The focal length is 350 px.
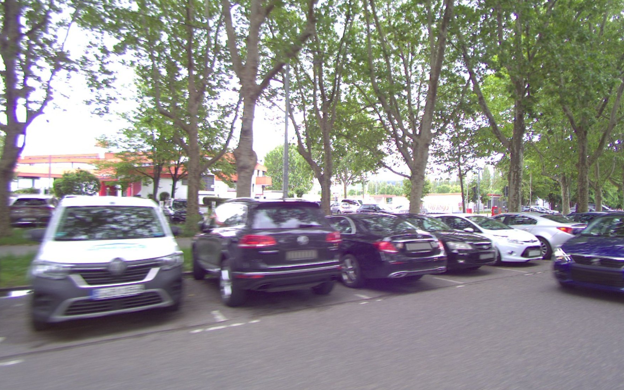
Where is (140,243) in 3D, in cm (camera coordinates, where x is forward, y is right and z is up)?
(481, -235, -64)

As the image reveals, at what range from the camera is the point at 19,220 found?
53.5 ft

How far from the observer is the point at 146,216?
667cm

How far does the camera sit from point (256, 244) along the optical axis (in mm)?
5145

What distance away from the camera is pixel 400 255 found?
640 cm

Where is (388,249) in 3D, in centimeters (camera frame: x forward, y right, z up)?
(627, 140, -96)

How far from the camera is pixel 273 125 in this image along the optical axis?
77.8ft

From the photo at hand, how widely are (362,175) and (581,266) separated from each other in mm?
40163

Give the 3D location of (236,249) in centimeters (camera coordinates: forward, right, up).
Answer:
(503, -108, -76)

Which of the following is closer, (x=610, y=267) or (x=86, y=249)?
(x=86, y=249)

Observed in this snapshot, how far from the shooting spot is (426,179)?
51794mm

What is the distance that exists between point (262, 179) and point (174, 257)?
173 ft

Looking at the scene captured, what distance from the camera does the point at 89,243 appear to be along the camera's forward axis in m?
4.58

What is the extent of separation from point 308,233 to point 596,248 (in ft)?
17.1

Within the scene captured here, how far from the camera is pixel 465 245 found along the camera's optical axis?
790 cm

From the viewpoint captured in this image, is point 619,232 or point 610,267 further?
point 619,232

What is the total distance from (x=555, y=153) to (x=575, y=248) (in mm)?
34344

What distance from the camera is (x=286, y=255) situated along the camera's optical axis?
522 centimetres

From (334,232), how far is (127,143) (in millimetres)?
32468

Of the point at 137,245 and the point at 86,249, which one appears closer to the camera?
the point at 86,249

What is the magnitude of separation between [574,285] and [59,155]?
237 ft

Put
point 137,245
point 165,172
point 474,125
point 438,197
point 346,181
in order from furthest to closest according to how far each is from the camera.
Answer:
point 438,197 → point 346,181 → point 165,172 → point 474,125 → point 137,245

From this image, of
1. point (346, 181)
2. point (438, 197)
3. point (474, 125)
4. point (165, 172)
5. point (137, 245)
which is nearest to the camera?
point (137, 245)
